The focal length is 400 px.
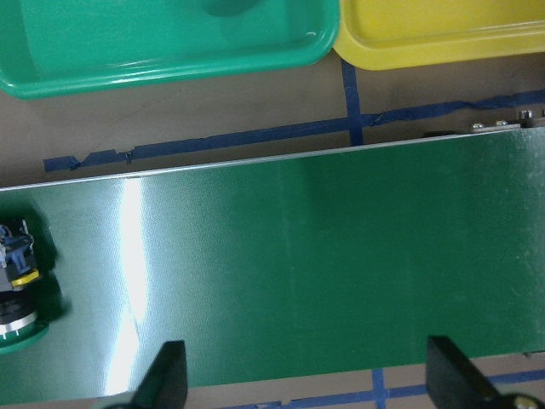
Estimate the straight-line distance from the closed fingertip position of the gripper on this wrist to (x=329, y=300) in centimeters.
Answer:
10.5

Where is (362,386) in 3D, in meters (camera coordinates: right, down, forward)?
(0.078, 0.162, 0.352)

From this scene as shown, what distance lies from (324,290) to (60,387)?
19.5 centimetres

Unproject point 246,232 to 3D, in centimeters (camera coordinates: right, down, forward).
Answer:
(-1.8, 1.8, 25.5)

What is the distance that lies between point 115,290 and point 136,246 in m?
0.034

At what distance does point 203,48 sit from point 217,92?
33 mm

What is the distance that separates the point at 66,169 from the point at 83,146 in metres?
0.024

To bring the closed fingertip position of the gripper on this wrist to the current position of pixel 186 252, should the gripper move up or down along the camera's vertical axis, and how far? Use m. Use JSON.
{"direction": "up", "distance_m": 0.026}

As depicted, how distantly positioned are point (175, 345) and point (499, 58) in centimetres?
30.5

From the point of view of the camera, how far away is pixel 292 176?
248mm

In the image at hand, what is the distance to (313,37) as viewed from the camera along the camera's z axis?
27.0 centimetres

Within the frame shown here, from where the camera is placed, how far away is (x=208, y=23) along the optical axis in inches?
11.45

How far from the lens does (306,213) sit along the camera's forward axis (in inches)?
9.93

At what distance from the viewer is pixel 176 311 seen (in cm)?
26.4

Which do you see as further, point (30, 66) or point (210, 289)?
point (30, 66)

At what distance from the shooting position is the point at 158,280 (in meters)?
0.261

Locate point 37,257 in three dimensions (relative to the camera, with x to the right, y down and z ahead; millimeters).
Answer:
(-156, 35, 259)

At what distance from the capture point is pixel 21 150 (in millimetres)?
314

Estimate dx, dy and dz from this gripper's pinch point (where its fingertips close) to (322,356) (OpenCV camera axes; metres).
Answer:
(0.021, 0.045, 0.108)

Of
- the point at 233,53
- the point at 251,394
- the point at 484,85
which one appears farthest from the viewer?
the point at 251,394

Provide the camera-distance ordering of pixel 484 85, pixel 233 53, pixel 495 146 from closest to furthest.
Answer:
1. pixel 495 146
2. pixel 233 53
3. pixel 484 85

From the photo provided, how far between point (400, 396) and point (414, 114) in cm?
24.6

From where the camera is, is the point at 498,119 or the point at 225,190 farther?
the point at 498,119

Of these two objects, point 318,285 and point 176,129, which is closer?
point 318,285

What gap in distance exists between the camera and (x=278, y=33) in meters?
0.290

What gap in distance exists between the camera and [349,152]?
24.4 cm

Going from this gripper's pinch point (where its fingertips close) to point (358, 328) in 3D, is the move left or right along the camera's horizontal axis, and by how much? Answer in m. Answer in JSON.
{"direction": "right", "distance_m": 0.045}
